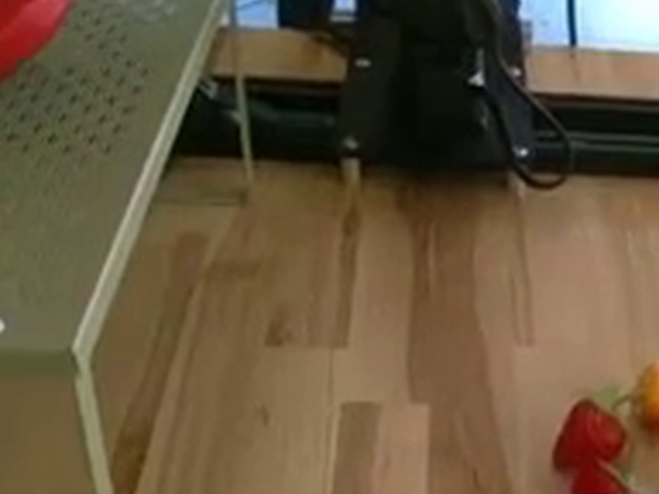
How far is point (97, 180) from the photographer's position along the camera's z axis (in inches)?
17.65

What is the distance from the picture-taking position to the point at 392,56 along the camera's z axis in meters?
0.726

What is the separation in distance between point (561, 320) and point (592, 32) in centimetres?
232.1

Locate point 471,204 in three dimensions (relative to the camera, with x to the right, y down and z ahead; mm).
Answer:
(92, -27, 704)

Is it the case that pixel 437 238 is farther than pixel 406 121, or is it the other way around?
pixel 406 121

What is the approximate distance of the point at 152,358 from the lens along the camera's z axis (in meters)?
0.595

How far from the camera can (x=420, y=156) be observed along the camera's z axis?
2.351 feet

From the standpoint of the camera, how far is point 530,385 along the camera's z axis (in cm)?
56.8

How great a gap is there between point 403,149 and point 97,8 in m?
0.224

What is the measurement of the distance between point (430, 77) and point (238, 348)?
22.5cm

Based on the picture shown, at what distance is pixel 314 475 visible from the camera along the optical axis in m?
0.524

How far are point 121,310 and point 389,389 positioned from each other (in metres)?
0.156

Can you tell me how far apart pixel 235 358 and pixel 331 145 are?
198mm

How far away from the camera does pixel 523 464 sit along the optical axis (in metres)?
0.523

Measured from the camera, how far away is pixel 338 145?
28.53 inches

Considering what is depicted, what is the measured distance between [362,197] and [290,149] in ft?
0.214

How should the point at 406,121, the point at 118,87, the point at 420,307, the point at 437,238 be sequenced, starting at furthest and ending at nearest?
the point at 406,121 > the point at 437,238 > the point at 420,307 > the point at 118,87

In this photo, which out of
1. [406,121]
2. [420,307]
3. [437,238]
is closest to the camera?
[420,307]

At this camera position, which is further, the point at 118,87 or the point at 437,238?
the point at 437,238

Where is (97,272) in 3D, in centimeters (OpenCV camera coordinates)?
(-7.7, 1.0, 40.1)

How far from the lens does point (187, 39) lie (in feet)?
1.784

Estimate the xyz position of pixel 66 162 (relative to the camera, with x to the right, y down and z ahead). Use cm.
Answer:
(-9.8, -3.1, 45.8)
